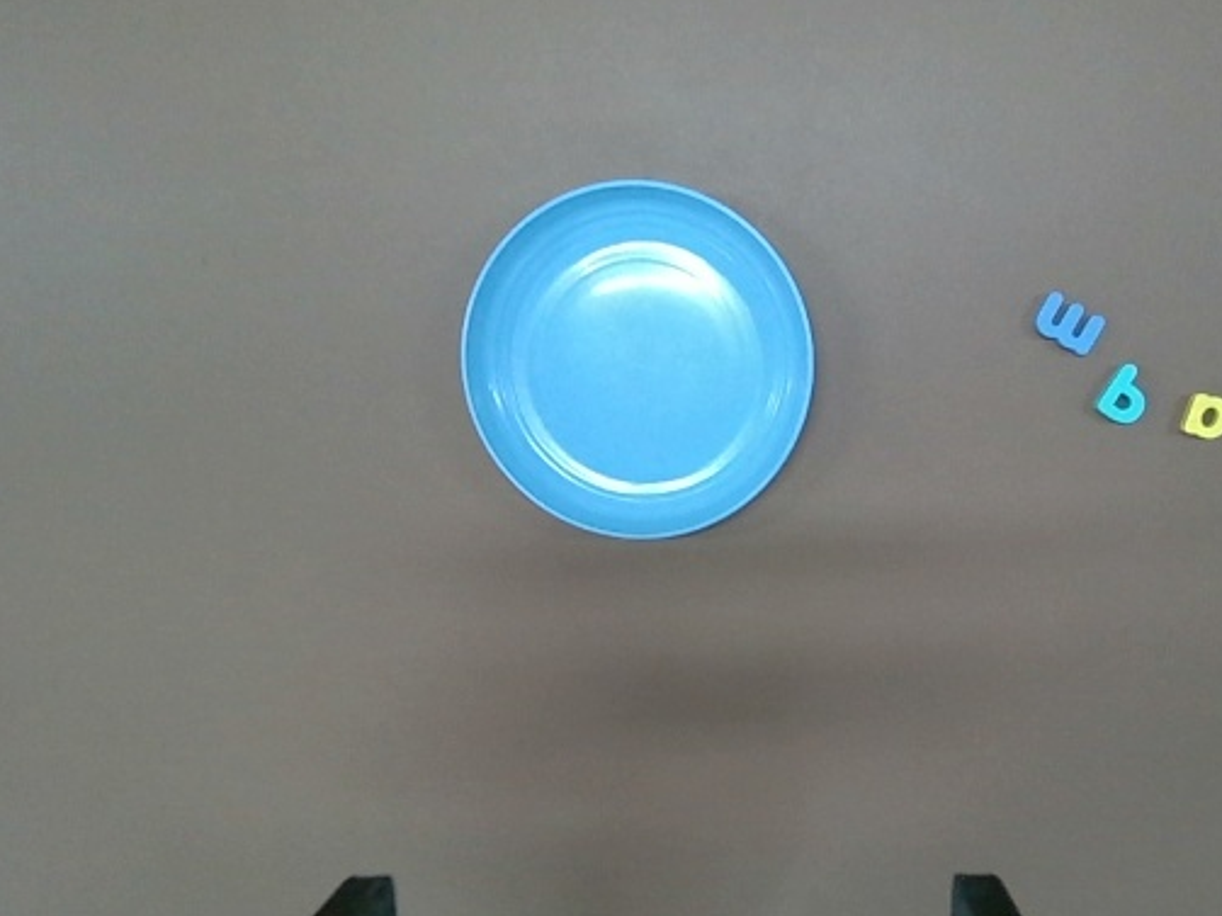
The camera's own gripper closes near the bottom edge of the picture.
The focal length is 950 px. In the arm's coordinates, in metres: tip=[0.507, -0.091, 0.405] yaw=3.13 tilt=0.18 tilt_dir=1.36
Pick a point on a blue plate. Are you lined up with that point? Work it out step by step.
Blue plate: at (640, 348)
Spot straight below the gripper: (741, 470)
Gap right in the picture ≈ -0.057 m
Gap up in the picture ≈ 0.070 m
Picture right, in the arm's axes = (cos(yaw), sin(yaw)) = (cos(3.13), sin(3.13)) = (-1.000, 0.012)
Picture up, in the arm's axes = (-sin(yaw), cos(yaw)) = (-0.012, -1.000)
Move = gap right × picture right + gap up × picture up = -0.057 × (-1.000, 0.012) + 0.070 × (-0.012, -1.000) = (0.056, -0.071) m
Goal = tip + move = (0.507, -0.091) + (0.056, -0.071) = (0.563, -0.162) m
Distance to move = √(0.056² + (-0.071)²) = 0.090 m
Lined up (within 0.02 m)? 0.090 ≥ 0.02, so no
